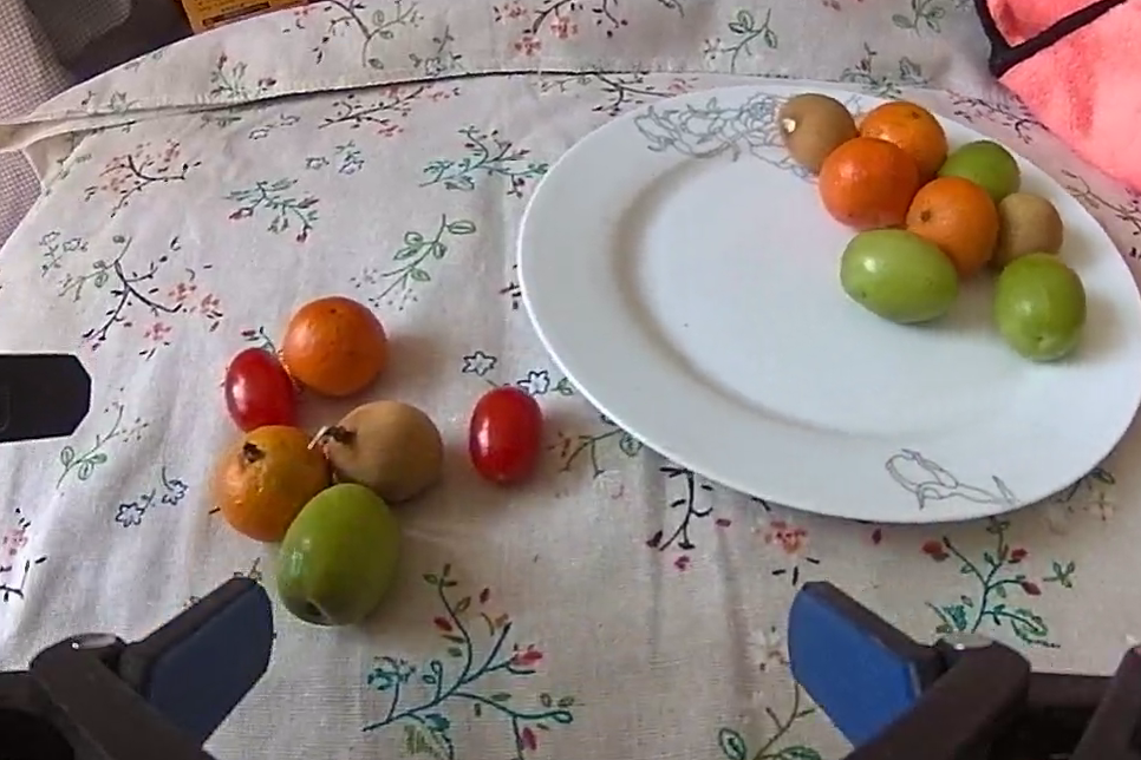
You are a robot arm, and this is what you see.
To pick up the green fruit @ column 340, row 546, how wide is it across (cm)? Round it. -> 3
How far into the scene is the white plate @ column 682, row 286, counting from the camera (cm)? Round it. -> 27
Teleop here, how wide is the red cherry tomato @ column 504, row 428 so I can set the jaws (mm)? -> 19
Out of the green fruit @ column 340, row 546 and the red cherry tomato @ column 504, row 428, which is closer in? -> green fruit
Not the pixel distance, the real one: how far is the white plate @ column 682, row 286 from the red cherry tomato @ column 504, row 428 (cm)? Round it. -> 8
